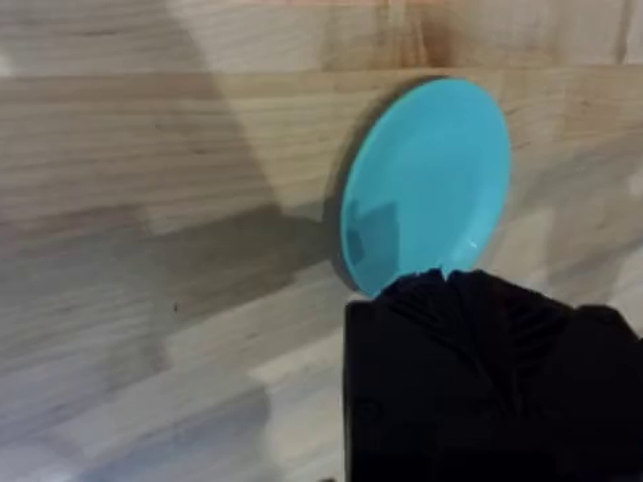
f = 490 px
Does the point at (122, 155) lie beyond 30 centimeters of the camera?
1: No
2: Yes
1

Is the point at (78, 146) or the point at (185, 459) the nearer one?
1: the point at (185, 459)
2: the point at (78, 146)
2

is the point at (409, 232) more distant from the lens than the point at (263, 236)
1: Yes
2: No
1

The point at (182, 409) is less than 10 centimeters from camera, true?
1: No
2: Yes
1

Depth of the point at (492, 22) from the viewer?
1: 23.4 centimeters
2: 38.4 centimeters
1

